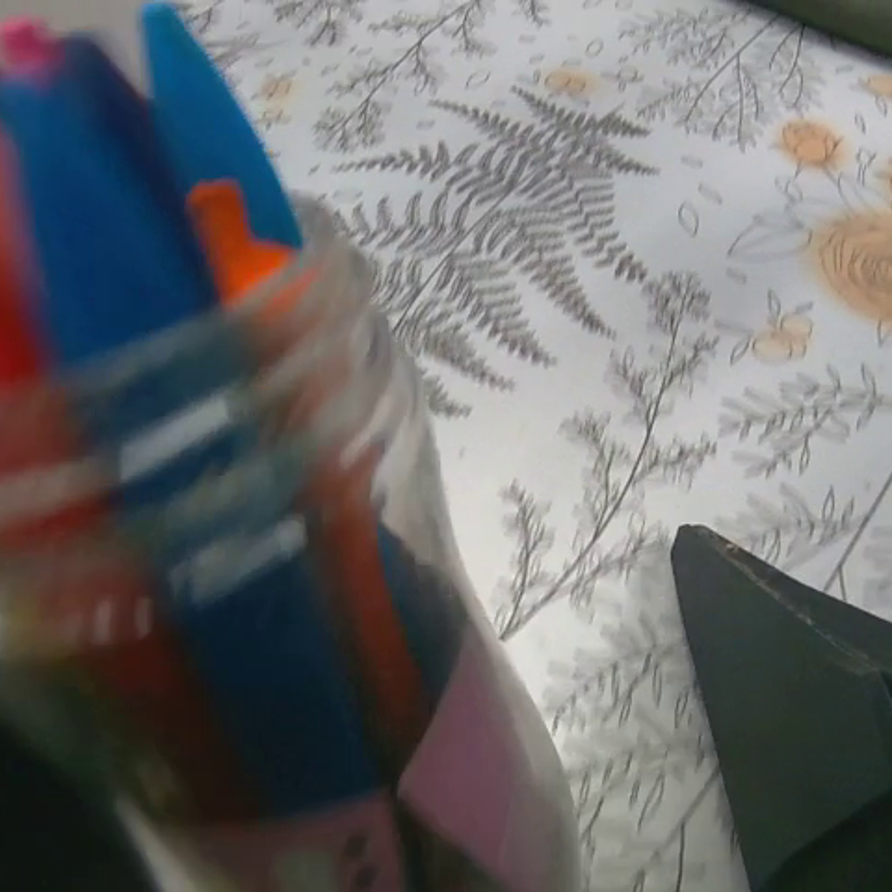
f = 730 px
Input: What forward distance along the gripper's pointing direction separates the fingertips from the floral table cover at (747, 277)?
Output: Around 6.4 centimeters.
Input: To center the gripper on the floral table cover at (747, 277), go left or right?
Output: Right.
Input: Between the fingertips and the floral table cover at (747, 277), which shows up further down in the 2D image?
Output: The fingertips.
